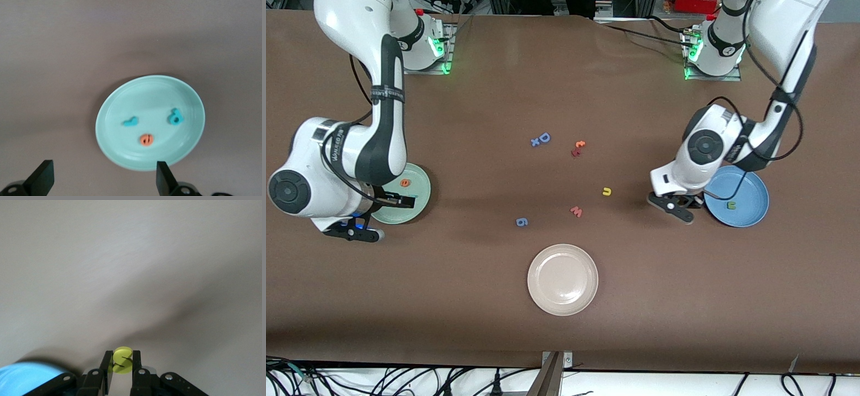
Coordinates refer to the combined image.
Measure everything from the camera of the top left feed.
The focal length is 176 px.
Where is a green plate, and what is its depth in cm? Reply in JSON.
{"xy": [153, 94], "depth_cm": 31.1}
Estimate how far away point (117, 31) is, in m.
0.274
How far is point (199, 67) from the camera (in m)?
0.304
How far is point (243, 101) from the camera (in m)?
0.334
